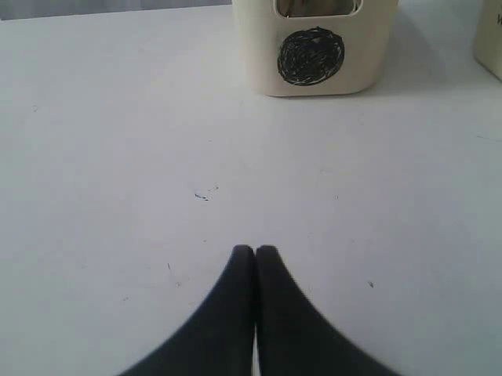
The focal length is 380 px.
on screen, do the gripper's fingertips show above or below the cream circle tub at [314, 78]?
Below.

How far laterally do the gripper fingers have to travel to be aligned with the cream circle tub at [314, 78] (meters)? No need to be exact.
Right by 0.06 meters.

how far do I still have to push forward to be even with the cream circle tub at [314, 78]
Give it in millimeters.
288 millimeters.

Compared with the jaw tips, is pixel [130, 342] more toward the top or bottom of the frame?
Bottom.

